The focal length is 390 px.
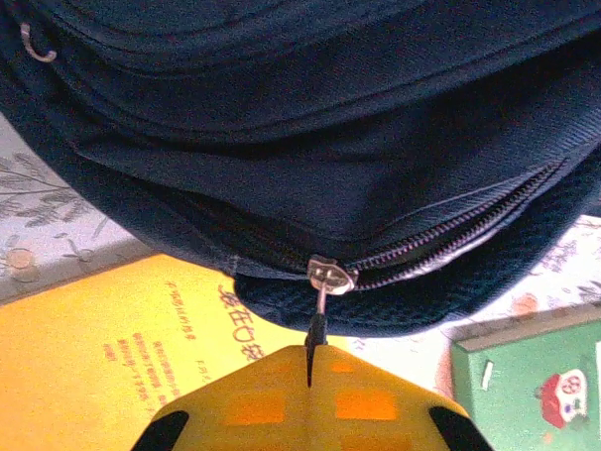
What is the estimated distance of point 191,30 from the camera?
0.367 feet

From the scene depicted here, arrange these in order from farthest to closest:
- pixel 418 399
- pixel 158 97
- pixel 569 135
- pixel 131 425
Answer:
1. pixel 131 425
2. pixel 158 97
3. pixel 569 135
4. pixel 418 399

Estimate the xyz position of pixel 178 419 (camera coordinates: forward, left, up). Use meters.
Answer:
(0.061, 0.020, -0.031)

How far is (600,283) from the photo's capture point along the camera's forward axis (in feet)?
0.812

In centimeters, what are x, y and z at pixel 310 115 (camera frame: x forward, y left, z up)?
(11.0, -0.3, 3.1)

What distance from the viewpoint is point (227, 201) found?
0.122 metres

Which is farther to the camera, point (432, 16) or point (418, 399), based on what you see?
point (432, 16)

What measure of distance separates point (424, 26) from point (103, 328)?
17.7 cm

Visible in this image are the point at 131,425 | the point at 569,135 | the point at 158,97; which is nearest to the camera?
the point at 569,135

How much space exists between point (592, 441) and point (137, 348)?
274mm

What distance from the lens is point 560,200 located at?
12.2 centimetres

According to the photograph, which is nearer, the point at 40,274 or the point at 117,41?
the point at 117,41

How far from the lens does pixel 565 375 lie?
22.9 cm

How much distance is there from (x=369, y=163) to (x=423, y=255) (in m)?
0.031

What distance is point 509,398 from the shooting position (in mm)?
221

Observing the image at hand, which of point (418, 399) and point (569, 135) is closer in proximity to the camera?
point (418, 399)

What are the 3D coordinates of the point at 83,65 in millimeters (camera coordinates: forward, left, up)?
(129, 73, 54)

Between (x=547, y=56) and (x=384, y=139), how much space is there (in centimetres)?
4.7

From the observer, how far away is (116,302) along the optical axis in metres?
0.178

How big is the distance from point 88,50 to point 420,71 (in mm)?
107

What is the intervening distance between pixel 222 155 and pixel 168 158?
0.70 inches

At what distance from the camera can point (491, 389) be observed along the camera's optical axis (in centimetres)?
21.9

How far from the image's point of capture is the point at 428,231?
108 mm
